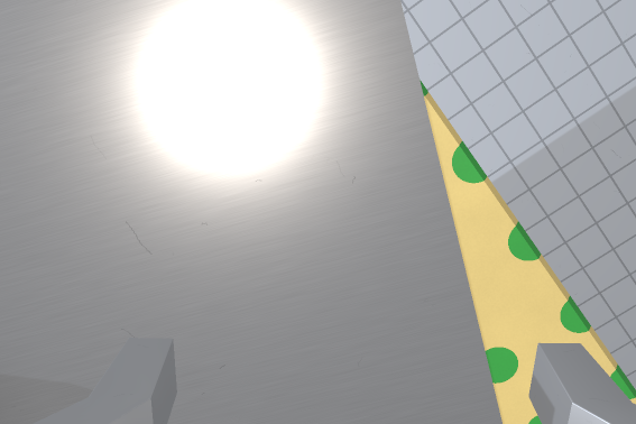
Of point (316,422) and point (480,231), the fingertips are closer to point (480,231).
